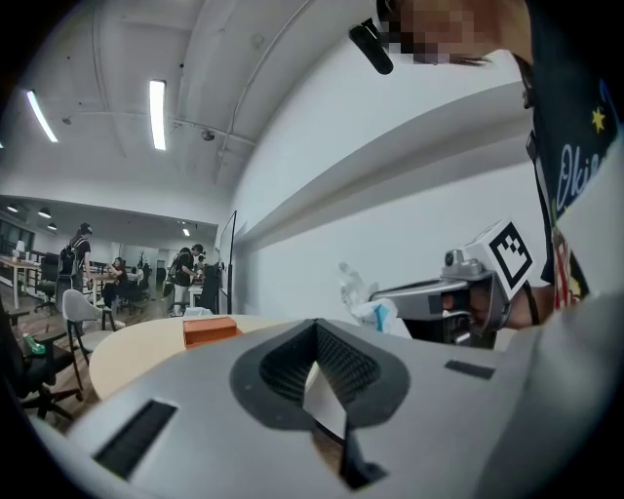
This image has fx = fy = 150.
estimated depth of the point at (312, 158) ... 68.4 cm.
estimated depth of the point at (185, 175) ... 257.7 cm.
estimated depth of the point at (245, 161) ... 235.8 cm.
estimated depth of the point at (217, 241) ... 299.8 cm.
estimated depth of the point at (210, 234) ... 482.5 cm.
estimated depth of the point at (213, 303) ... 155.8 cm.
